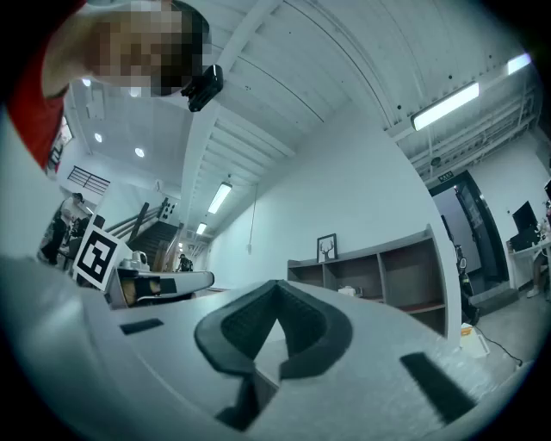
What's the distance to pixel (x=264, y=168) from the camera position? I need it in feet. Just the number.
7.2
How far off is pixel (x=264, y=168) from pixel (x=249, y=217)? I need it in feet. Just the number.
3.0
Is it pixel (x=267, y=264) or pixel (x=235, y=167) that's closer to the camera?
pixel (x=267, y=264)
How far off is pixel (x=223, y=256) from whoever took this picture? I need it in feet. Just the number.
9.6
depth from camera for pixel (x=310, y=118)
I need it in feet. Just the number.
4.4
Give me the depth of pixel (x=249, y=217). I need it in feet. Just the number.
7.5
